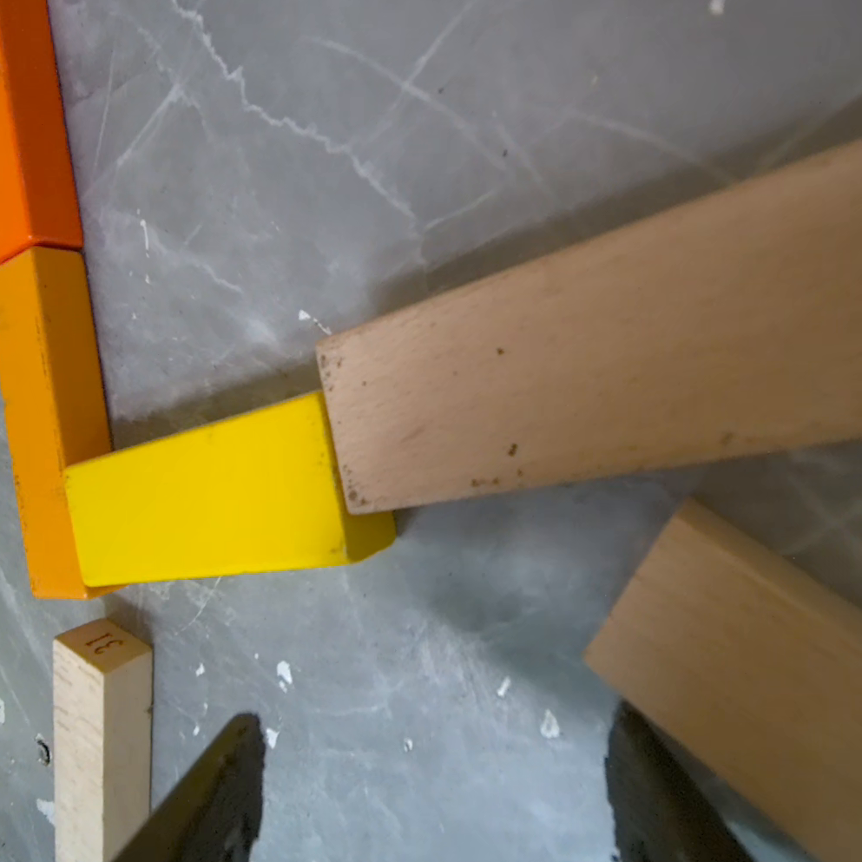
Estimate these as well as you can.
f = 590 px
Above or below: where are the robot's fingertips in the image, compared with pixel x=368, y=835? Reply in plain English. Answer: In the image, the robot's fingertips are above pixel x=368, y=835.
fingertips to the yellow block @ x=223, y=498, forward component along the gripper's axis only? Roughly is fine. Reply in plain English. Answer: The along-axis distance from the fingertips to the yellow block @ x=223, y=498 works out to 4 centimetres.
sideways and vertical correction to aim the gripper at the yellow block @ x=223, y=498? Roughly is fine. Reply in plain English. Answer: For a straight-on approach to the yellow block @ x=223, y=498, shift the end effector 4 centimetres left and 2 centimetres up.
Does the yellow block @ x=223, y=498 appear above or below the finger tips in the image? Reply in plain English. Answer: In the image, the yellow block @ x=223, y=498 is above the finger tips.
